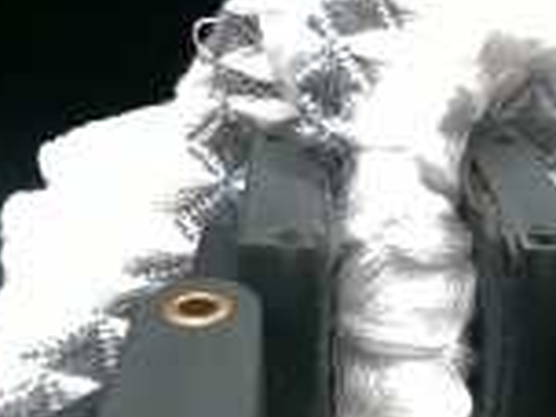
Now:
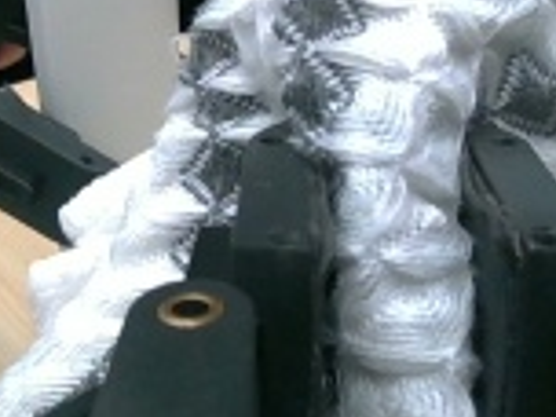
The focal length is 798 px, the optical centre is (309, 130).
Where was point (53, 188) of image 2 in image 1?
moved
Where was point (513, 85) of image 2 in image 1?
moved
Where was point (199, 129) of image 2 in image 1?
moved
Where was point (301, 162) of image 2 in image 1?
moved
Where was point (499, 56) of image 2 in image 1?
moved
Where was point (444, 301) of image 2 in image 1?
moved
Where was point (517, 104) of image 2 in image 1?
moved
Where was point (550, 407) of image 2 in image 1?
on the gripper
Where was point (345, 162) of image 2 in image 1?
moved
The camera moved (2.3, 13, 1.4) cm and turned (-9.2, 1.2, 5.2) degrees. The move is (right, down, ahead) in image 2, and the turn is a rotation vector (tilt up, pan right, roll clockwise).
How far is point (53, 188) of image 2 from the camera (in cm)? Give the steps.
Match in image 1: it moved, so can't triangulate
Estimated depth ≈ 17.0 cm
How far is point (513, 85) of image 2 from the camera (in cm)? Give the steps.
Match in image 1: it moved, so can't triangulate
Estimated depth ≈ 10.2 cm
